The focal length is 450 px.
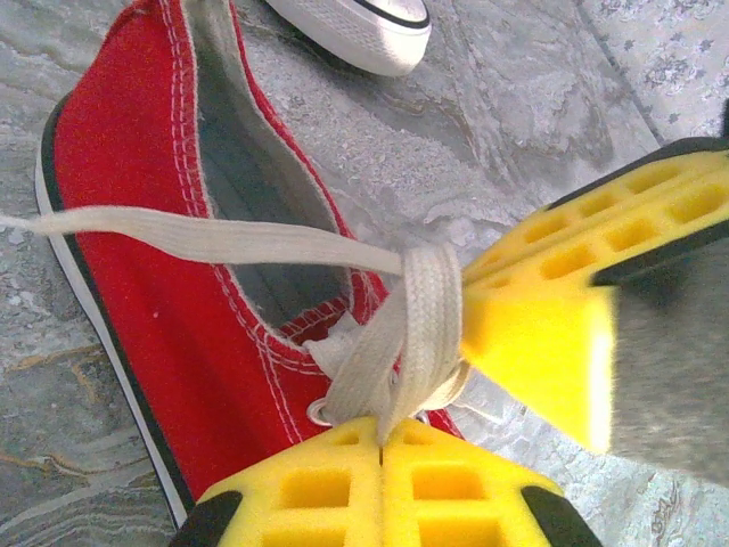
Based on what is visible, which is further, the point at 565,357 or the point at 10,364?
the point at 10,364

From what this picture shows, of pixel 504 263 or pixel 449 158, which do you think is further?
pixel 449 158

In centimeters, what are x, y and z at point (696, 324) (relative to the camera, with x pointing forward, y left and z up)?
(6.8, -5.0, -0.8)

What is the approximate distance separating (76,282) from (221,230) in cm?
5.8

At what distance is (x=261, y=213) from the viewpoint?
0.134 metres

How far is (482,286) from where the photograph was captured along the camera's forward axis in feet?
0.315

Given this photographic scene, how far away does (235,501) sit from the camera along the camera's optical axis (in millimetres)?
62

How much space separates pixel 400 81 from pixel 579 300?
0.227m

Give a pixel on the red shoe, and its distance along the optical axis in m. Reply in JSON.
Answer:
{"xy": [137, 285], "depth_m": 0.110}

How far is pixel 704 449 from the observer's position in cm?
7.6

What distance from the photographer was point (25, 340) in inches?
4.64

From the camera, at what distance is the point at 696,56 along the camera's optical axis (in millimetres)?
557

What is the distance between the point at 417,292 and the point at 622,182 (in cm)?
6.1

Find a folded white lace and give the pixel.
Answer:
(419,324)

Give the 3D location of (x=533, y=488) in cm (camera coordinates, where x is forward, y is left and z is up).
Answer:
(6.3, -2.3, -3.0)

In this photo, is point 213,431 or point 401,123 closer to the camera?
point 213,431

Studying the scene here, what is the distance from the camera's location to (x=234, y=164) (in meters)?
0.130

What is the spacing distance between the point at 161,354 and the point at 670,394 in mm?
109

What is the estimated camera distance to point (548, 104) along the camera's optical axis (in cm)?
38.7
